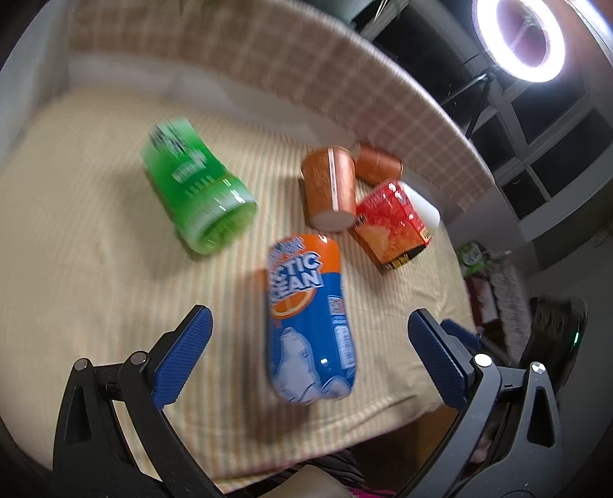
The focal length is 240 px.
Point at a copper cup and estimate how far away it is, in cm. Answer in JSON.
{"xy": [328, 170], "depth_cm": 25.8}
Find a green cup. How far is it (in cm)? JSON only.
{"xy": [209, 204], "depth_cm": 15.1}
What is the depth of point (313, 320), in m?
0.152
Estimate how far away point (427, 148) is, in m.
0.382
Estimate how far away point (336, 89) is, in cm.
28.2
